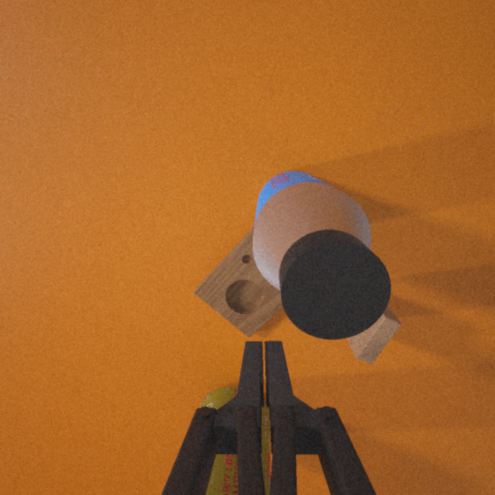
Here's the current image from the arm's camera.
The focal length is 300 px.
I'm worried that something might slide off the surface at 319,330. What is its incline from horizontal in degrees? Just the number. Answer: 0
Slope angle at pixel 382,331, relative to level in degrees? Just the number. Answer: 1
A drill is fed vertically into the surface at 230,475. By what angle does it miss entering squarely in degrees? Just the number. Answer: 90
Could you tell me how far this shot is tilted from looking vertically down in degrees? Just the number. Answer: 18
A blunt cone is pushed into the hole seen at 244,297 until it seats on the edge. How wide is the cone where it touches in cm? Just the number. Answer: 3
